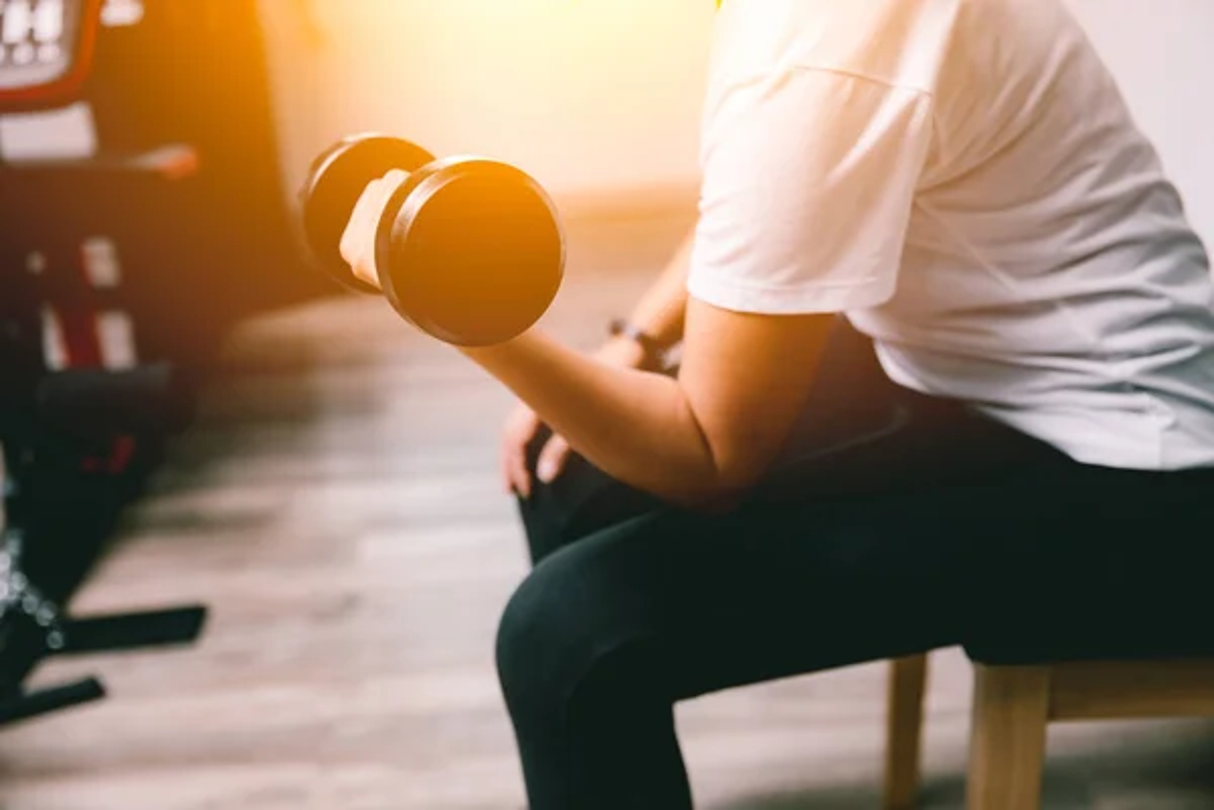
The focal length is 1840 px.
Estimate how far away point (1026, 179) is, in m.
1.485
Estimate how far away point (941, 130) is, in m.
1.420
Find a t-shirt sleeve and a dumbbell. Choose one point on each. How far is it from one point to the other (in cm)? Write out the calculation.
T-shirt sleeve: at (808, 191), depth ≈ 138.5 cm
Dumbbell: at (442, 237), depth ≈ 135.7 cm
Offset in the image plane ≈ 27.5 cm
Depth offset = 138.5 - 135.7 = 2.8 cm
Straight-line distance = sqrt(offset in the image plane^2 + depth offset^2) = sqrt(27.5^2 + 2.8^2) = 27.6 cm
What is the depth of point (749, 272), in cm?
141.9
